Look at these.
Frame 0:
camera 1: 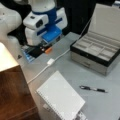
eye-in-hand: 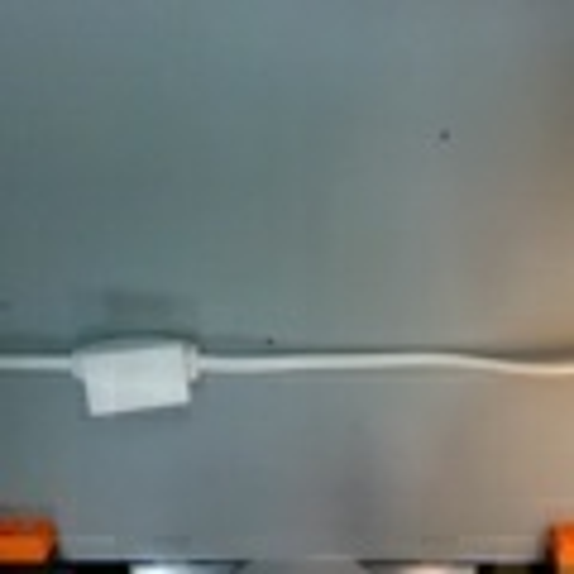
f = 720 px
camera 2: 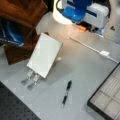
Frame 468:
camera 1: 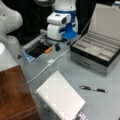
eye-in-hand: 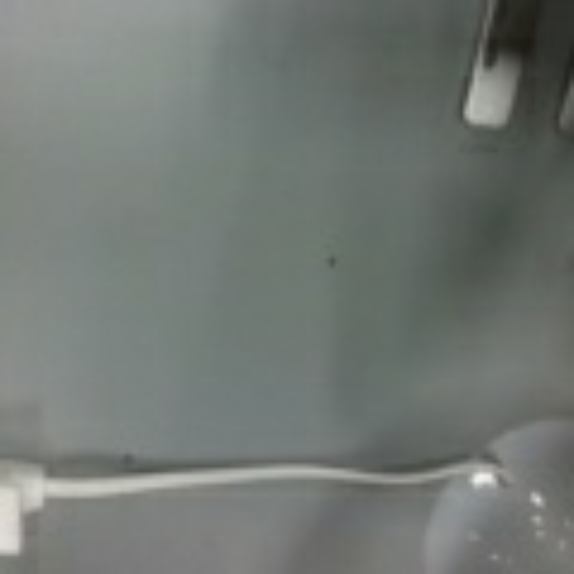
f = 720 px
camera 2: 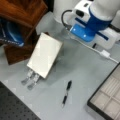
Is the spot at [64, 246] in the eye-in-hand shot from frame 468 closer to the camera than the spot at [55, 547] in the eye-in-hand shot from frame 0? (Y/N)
Y

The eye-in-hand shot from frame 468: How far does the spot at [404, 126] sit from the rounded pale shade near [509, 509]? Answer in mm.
213 millimetres

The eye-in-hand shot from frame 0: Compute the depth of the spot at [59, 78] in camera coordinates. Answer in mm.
309 millimetres

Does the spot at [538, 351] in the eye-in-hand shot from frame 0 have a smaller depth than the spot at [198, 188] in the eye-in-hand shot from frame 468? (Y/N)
N

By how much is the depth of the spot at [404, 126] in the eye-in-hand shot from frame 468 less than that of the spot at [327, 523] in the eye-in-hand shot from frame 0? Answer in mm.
79 millimetres

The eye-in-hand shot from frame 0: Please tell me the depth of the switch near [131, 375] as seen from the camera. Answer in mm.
328 millimetres

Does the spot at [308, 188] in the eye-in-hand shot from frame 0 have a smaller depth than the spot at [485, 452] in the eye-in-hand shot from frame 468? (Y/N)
Y

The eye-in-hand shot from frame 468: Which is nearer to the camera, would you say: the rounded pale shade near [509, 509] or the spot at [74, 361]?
The spot at [74, 361]

